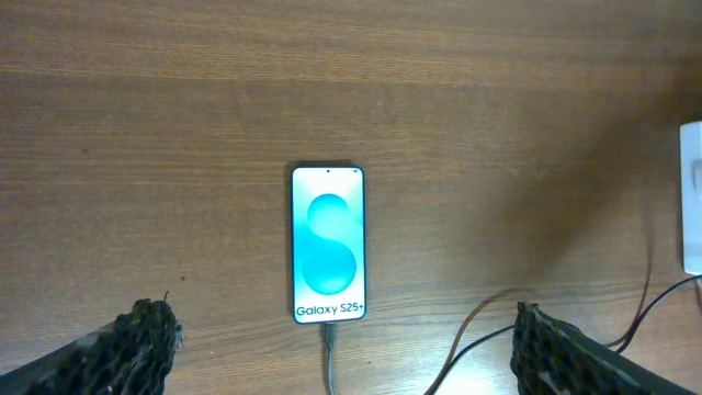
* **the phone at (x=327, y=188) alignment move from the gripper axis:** left 2.4cm, down 7.8cm
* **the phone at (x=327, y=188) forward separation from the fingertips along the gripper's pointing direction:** 25.9cm
